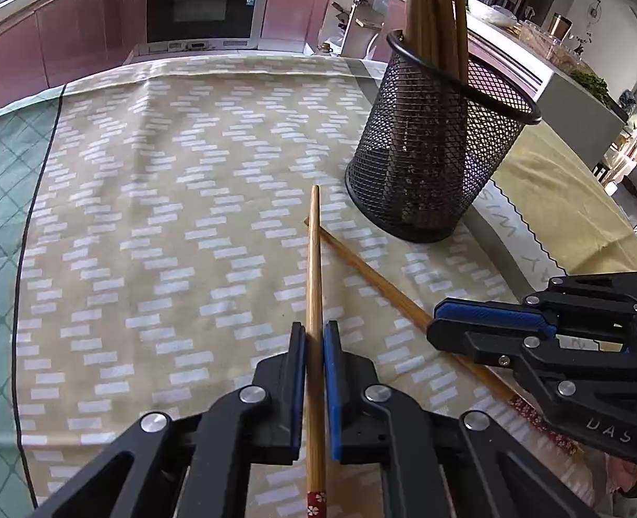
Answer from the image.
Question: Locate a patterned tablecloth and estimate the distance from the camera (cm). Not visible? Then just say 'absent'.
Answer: 154,250, 14.0 centimetres

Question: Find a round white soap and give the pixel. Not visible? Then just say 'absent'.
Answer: absent

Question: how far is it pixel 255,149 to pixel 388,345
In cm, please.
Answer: Approximately 14.3 centimetres.

